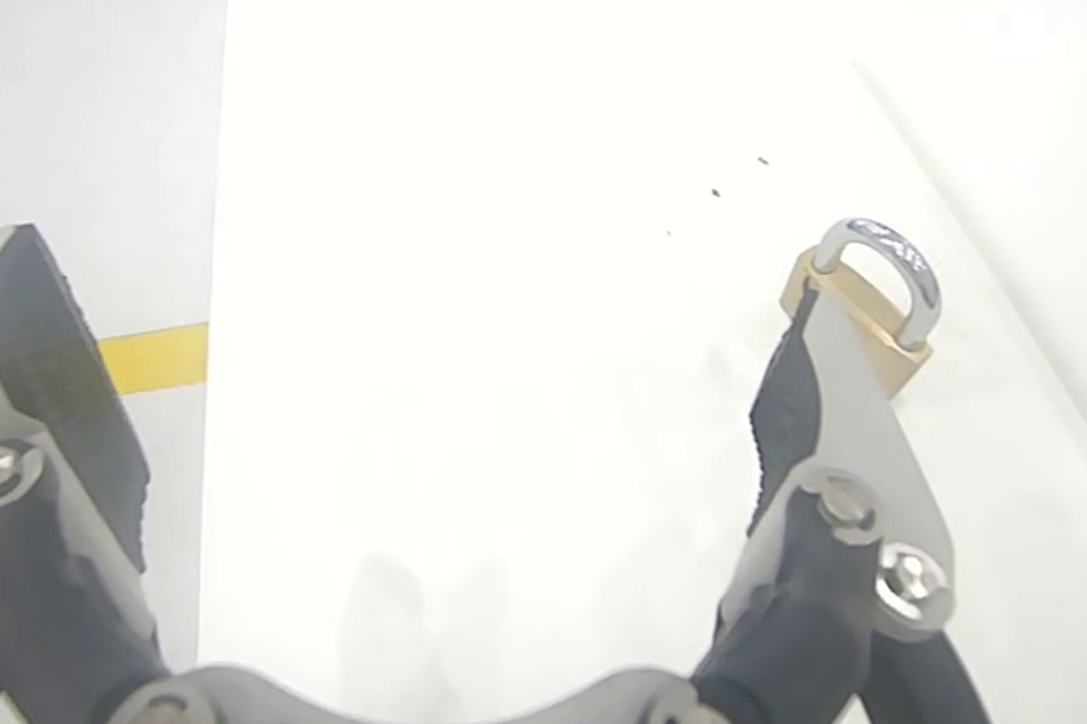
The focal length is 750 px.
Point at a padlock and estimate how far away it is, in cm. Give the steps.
Pixel: (897, 334)
Edge pixels: (812, 248), (931, 346)
Size in pixels = sqrt((931 - 812)^2 + (346 - 248)^2) = 154 px
True size: about 4.1 cm
Depth = focal length * true size / size in pixels = 750 * 4.1 / 154 = 20.0 cm
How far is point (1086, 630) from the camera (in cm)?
18.6
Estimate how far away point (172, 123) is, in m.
1.480
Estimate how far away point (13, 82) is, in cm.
168.8
